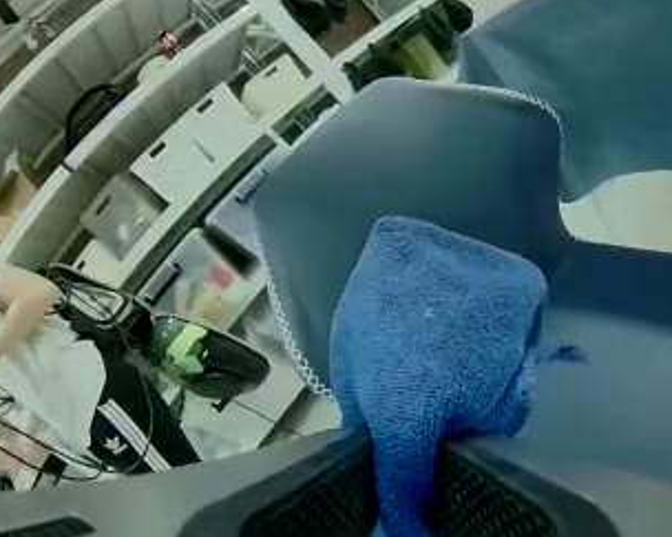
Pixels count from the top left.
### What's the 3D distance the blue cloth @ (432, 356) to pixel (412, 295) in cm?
2.3 centimetres.

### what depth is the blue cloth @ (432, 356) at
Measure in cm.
9.7 centimetres.

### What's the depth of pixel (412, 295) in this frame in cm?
11.1 centimetres.

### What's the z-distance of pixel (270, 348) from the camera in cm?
138.3 centimetres.

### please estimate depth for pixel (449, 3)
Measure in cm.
155.3 centimetres.

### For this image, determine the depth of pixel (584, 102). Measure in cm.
36.4 centimetres.

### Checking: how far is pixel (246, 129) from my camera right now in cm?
134.9 centimetres.

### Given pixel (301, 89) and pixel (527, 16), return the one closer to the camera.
Pixel (527, 16).

